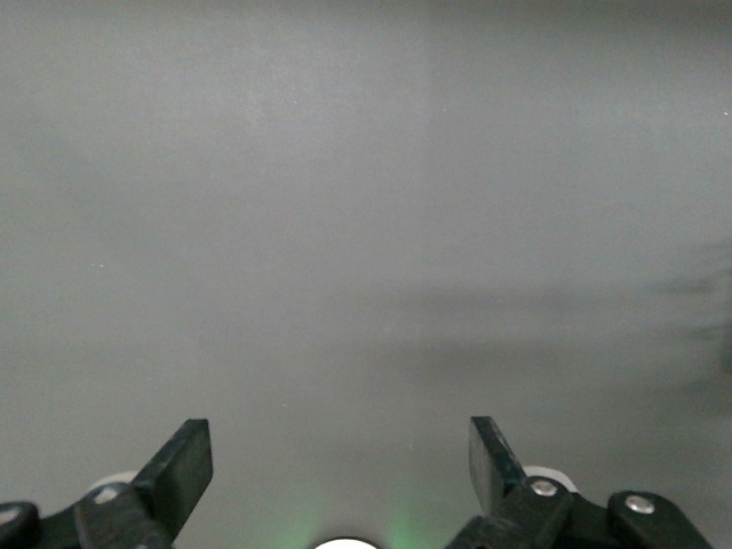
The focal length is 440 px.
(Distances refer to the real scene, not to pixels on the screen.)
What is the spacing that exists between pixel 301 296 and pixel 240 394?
0.558 ft

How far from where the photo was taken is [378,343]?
0.609 meters

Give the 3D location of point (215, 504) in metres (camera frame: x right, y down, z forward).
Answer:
(-0.235, 0.344, 0.670)

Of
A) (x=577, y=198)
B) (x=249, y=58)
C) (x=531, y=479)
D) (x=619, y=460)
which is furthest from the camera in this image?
(x=619, y=460)

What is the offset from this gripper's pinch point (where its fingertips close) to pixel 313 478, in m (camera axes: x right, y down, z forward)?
(-0.073, 0.235, 0.494)

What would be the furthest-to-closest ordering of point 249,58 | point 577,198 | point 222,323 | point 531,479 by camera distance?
point 222,323
point 577,198
point 249,58
point 531,479

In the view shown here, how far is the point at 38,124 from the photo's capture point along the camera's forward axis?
0.546 meters

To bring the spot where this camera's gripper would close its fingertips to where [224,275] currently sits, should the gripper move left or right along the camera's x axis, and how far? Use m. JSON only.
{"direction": "left", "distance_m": 0.182}

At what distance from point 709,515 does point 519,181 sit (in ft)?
1.931

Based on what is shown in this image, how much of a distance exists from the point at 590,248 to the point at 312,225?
1.195 feet

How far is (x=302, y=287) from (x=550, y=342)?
0.347m

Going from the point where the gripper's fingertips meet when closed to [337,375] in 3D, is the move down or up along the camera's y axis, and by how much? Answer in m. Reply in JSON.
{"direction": "down", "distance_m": 0.072}

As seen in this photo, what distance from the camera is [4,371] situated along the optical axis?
24.40 inches

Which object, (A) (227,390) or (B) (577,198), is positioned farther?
(A) (227,390)

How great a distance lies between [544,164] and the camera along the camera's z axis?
0.554m

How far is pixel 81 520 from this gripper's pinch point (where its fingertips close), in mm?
86

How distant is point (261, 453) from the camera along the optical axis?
2.131 ft

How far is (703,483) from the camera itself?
65.4 cm

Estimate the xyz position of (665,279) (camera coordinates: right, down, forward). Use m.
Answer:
(0.395, 0.000, 0.588)

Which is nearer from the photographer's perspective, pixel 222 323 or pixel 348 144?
pixel 348 144

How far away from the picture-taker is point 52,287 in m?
0.593

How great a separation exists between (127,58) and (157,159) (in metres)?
0.120

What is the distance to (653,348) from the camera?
609mm

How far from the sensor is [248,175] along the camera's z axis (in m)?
0.559

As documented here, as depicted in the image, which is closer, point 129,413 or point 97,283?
point 97,283

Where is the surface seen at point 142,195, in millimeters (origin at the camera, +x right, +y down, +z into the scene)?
(-291, -108, 565)

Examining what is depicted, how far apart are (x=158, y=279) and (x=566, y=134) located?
55.9 cm
